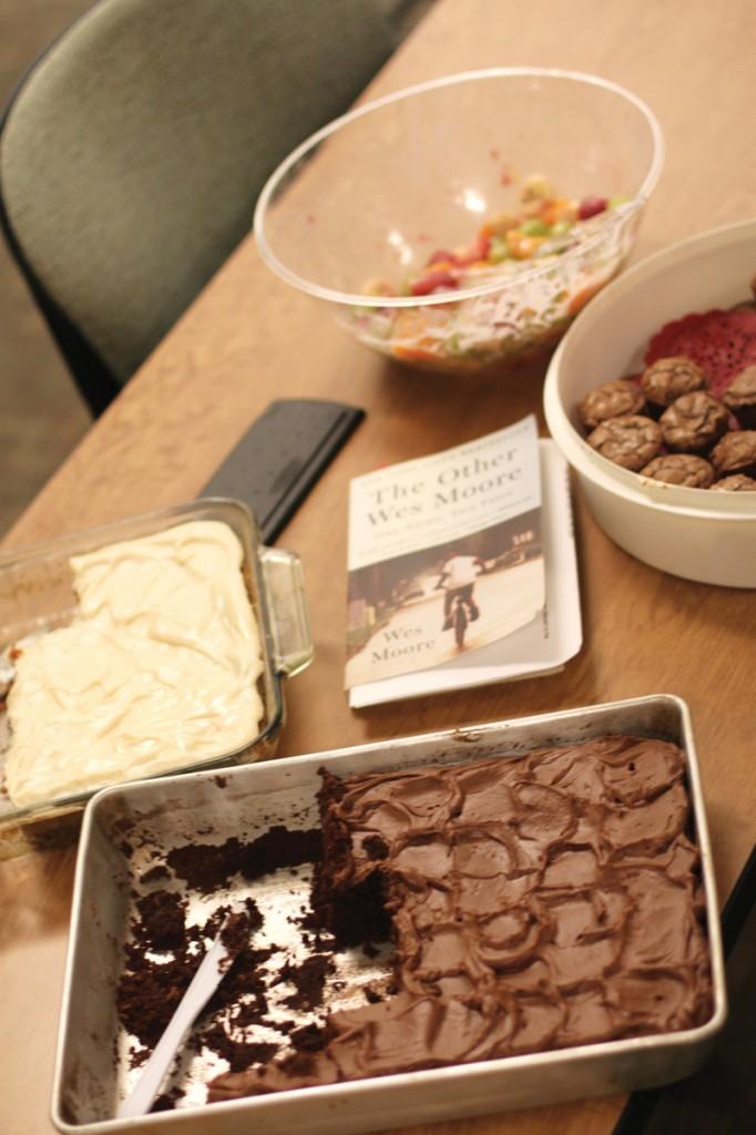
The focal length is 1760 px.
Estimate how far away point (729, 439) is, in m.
0.978
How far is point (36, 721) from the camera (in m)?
0.996
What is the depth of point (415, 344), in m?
1.115
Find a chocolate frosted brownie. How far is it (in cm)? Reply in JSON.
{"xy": [507, 910], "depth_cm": 84.4}
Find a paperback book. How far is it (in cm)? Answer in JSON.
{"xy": [461, 570], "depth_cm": 103.7}
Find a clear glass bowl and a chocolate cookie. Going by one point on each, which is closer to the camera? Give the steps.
Clear glass bowl: pixel (445, 204), depth ≈ 126.5 cm
Chocolate cookie: pixel (680, 470), depth ≈ 96.7 cm
Depths: 96.7 < 126.5
Answer: chocolate cookie
